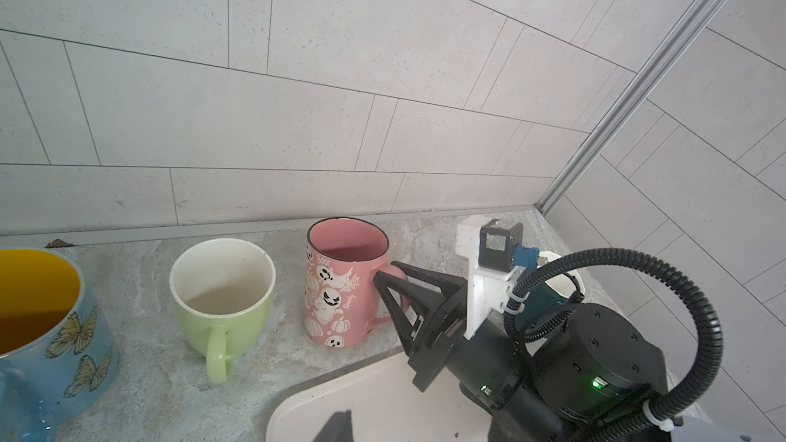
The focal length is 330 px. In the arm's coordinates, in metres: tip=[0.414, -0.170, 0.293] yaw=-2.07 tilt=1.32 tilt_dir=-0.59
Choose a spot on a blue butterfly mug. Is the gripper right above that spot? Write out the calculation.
Blue butterfly mug: pixel (45, 359)
Spot straight below the gripper: below the picture
Error right in the picture ≈ -0.195 m
Error up in the picture ≈ 0.077 m
Picture right, in the arm's axes = (cos(yaw), sin(yaw)) = (cos(-2.07), sin(-2.07)) = (-0.479, -0.878)
Picture up, in the arm's axes = (-sin(yaw), cos(yaw)) = (0.878, -0.479)
Move = error right * picture right + error up * picture up = -0.195 * (-0.479, -0.878) + 0.077 * (0.878, -0.479) = (0.161, 0.134) m
Target = tip + move = (0.414, -0.170) + (0.161, 0.134) = (0.575, -0.036) m
Length of the move = sqrt(0.161^2 + 0.134^2) = 0.209 m
Lined up (within 0.02 m)? 0.209 >= 0.02, so no
